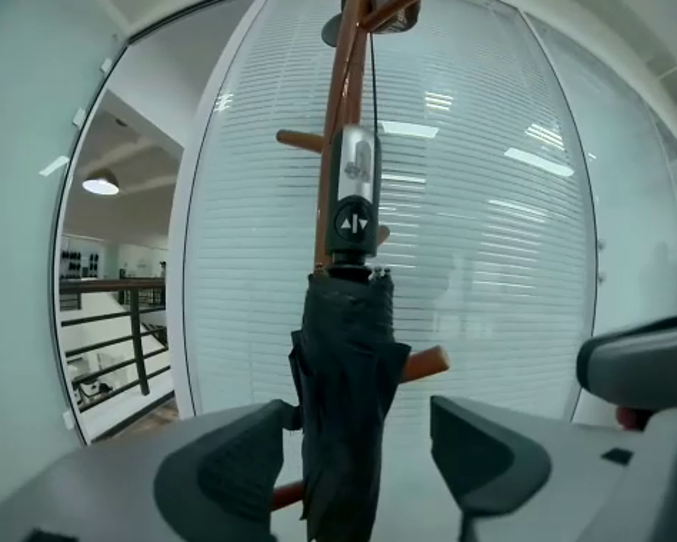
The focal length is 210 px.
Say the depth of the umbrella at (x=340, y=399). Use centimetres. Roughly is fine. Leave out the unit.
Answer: 9
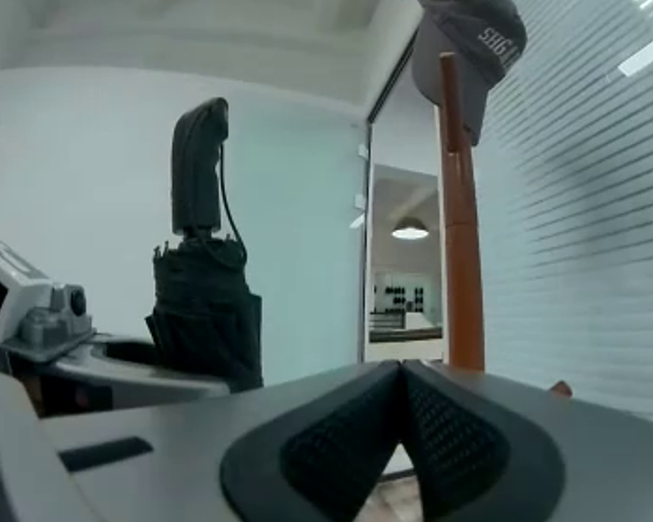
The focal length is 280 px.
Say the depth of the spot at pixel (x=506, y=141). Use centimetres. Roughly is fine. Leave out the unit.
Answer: 48
